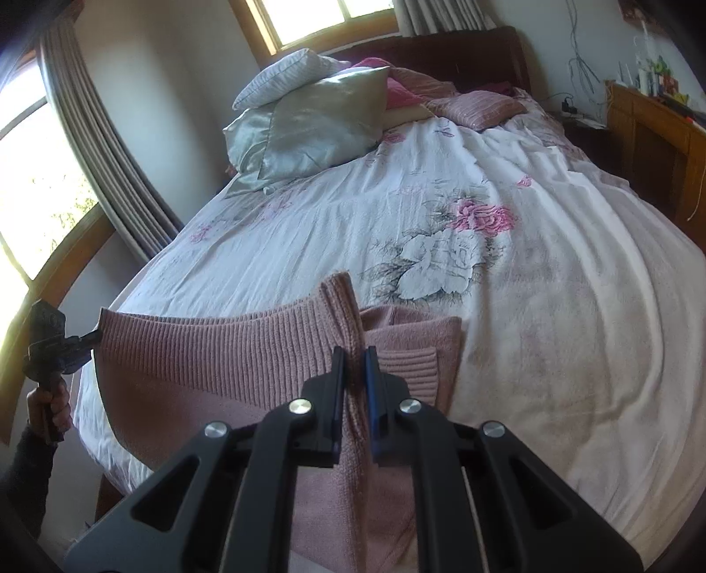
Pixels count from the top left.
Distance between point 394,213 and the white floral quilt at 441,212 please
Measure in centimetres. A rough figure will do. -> approx 9 cm
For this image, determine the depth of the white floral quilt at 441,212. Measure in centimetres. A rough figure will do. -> Approximately 46 cm.
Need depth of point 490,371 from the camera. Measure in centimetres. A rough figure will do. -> It's 26 cm away.
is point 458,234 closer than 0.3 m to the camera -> nope
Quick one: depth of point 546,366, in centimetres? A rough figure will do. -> About 23 cm from the camera.
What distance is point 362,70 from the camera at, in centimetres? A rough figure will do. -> 77 cm, roughly.
